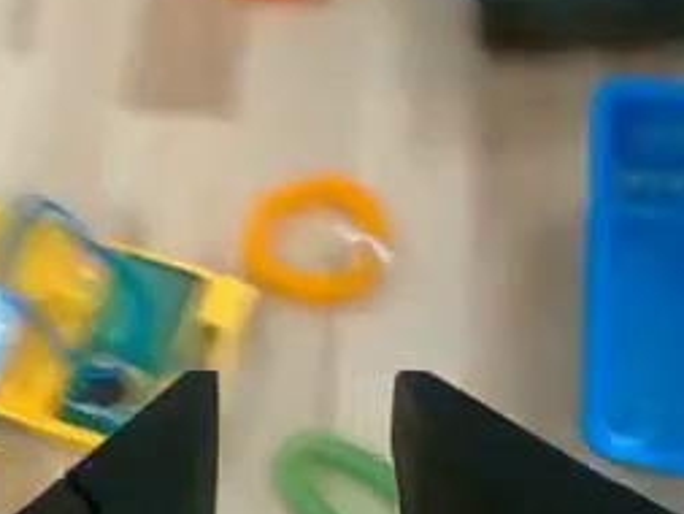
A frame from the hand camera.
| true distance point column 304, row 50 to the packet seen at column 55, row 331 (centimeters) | 14 |
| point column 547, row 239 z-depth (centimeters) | 32 |
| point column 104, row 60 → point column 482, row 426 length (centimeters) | 29 |
